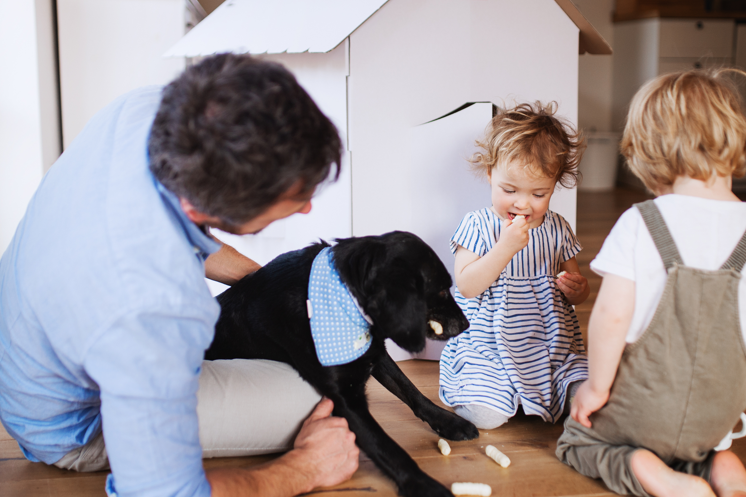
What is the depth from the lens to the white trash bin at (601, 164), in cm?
443.4
